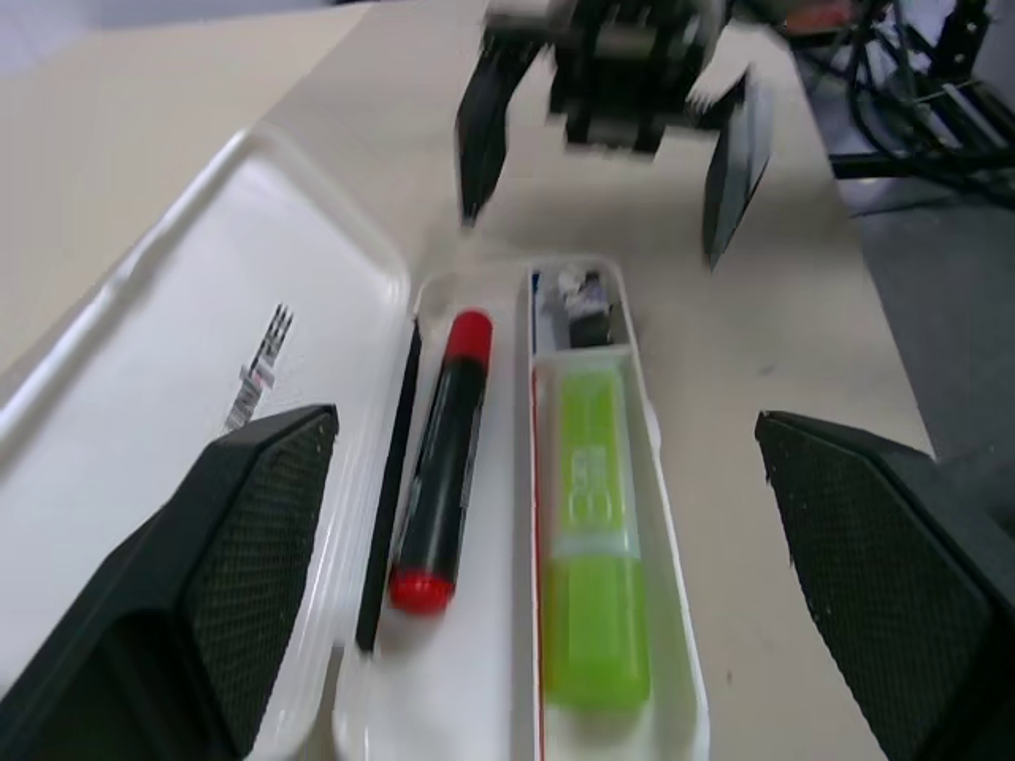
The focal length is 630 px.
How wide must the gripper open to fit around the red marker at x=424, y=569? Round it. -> To fit around the red marker at x=424, y=569, the fingers should spread 2 cm.
